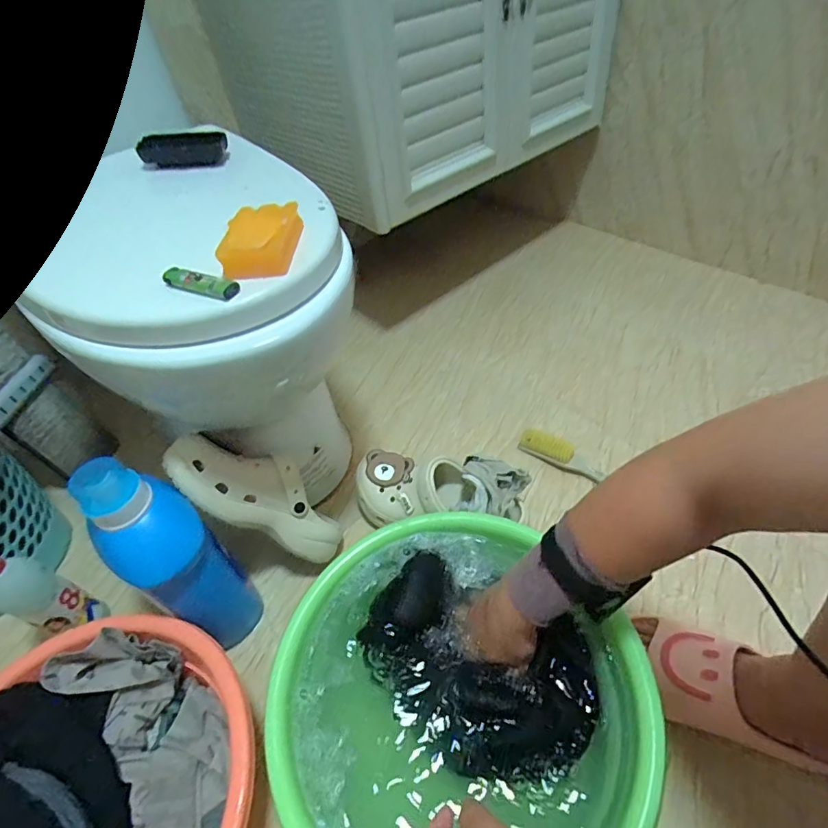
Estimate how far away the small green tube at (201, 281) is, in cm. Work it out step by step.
Edges: (162, 275), (239, 292)
Real span ~ 7.2 cm
Span in the image = sqrt((239 - 162)**2 + (292 - 275)**2) = 79 px
Focal length ~ 480 px
Depth = focal length * real span / span in the image = 480 * 7.2 / 79 = 43.7 cm
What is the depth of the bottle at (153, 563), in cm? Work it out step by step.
Edges: (80, 466), (249, 635)
Real span ~ 28.1 cm
Span in the image = sqrt((249 - 80)**2 + (635 - 466)**2) = 239 px
Depth = focal length * real span / span in the image = 480 * 28.1 / 239 = 56.4 cm
